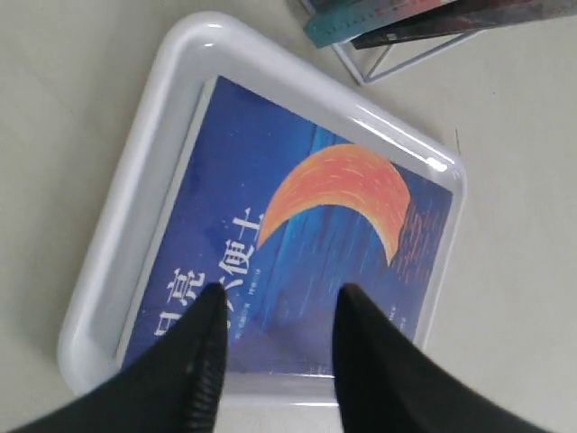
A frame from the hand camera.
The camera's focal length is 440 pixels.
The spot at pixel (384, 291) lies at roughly 30.5 cm from the camera.
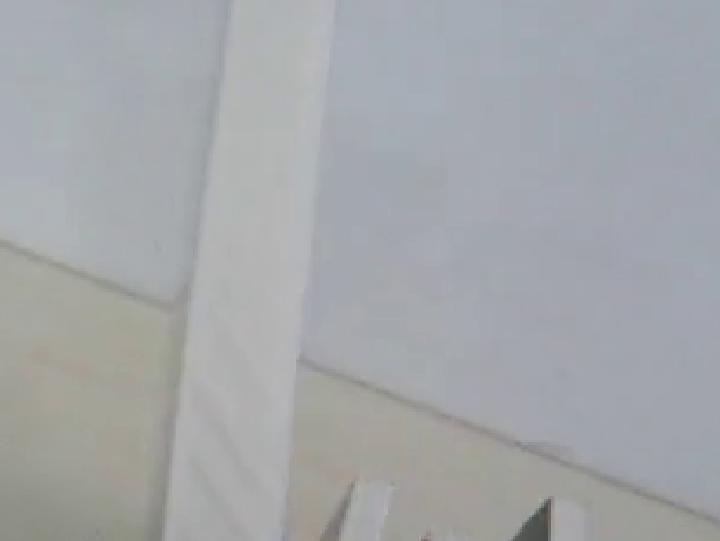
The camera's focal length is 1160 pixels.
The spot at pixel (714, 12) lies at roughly 39.1 cm from the camera.
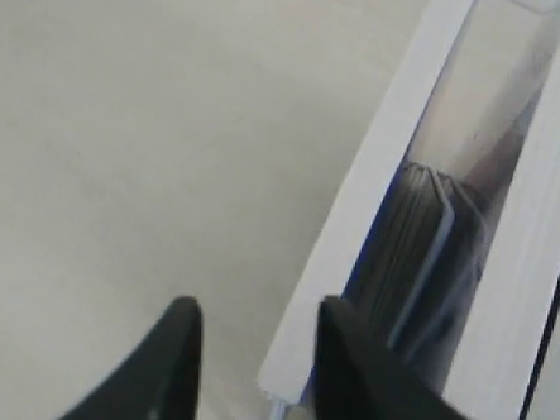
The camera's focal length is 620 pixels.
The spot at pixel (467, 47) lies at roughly 42.1 cm from the camera.
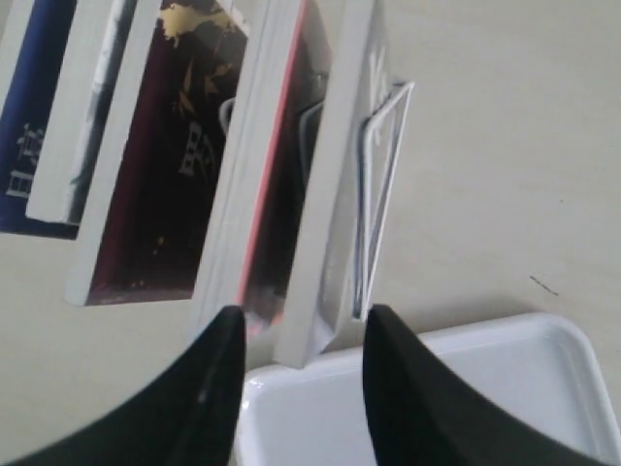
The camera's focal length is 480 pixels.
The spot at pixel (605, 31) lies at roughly 35.7 cm from the camera.
